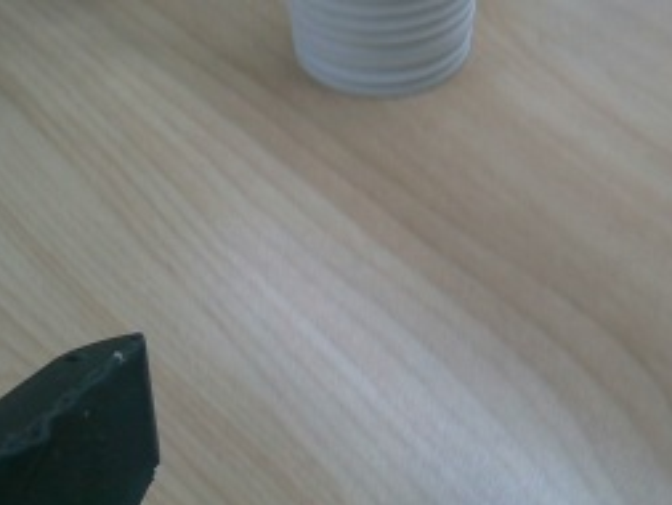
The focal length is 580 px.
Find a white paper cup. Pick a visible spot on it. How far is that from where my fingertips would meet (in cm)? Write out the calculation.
Where the fingertips would meet: at (432, 352), depth ≈ 11.2 cm
White paper cup: at (378, 46), depth ≈ 20.2 cm
Ahead = object depth - fingertip depth = 20.2 - 11.2 = 9.0 cm
Right of the fingertips ≈ -1.2 cm
Down from the fingertips ≈ -10.2 cm
Straight-line distance = sqrt(ahead^2 + right^2 + down^2) = sqrt(9.0^2 + (-1.2)^2 + (-10.2)^2) = 13.7 cm
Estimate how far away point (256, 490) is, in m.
0.144
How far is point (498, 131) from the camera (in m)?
0.210
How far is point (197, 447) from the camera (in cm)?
15.0
